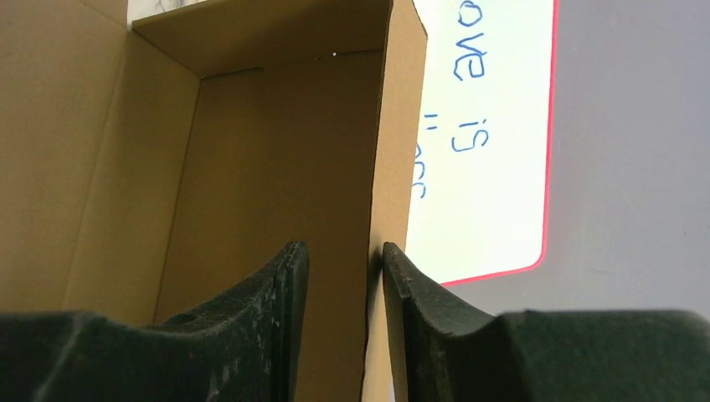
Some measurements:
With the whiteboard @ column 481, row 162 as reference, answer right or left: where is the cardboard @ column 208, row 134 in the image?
left
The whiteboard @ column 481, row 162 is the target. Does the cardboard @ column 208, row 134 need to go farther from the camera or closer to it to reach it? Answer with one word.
farther
